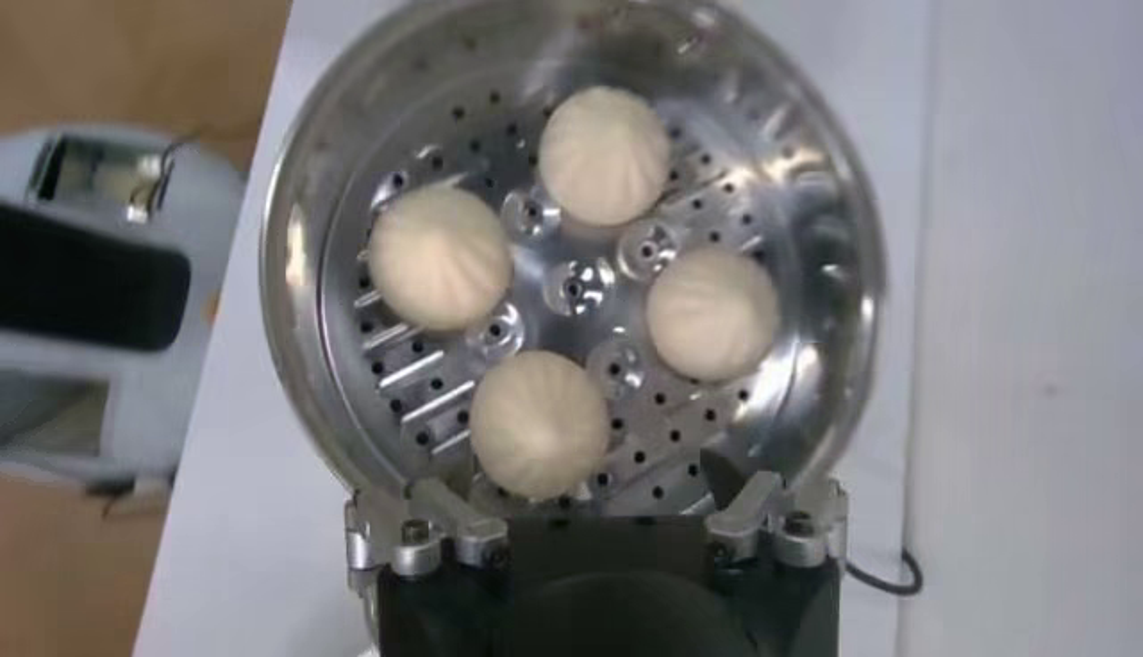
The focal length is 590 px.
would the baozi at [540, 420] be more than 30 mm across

Yes.

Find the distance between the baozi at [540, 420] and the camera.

282 mm.

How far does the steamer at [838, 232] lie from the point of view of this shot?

310 mm.

